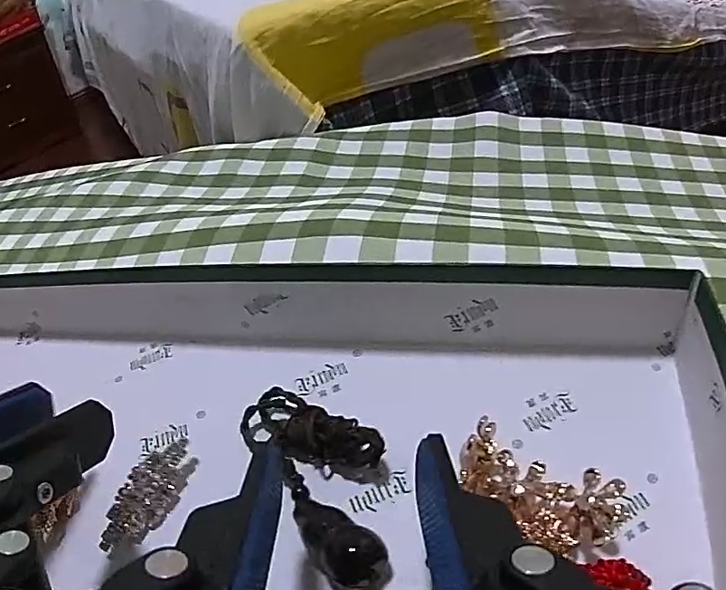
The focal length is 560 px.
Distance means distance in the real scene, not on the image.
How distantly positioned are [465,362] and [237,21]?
1.030 ft

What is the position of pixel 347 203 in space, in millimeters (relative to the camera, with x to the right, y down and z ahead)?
(-7, -45, 268)

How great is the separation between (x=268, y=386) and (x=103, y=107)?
2231 mm

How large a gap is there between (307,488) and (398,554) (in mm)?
35

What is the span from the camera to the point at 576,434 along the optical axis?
0.159m

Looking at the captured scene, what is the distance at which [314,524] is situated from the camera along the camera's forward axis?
0.140m

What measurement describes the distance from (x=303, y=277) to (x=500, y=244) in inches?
3.29

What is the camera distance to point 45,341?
225mm

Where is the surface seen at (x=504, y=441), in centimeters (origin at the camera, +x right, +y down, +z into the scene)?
(4.3, 4.4, 16.2)

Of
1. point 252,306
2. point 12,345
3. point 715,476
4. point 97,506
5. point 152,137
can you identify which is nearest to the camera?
point 715,476

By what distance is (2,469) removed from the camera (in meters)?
0.096

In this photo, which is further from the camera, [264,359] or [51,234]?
[51,234]

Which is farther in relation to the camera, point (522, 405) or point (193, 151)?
point (193, 151)

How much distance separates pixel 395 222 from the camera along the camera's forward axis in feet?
0.782

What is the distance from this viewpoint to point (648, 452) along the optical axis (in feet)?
0.493

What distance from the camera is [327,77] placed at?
38.7cm

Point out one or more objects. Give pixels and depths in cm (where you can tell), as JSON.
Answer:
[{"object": "silvery clip", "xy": [151, 489], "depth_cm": 16.3}, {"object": "dark knotted cord", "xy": [318, 425]}, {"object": "dark glossy pendant", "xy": [354, 556], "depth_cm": 12.9}, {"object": "shallow white-lined box", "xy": [716, 425], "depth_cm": 13.5}, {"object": "gold flower brooch", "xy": [544, 489], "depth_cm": 13.9}]

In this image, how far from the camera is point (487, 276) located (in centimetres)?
17.4
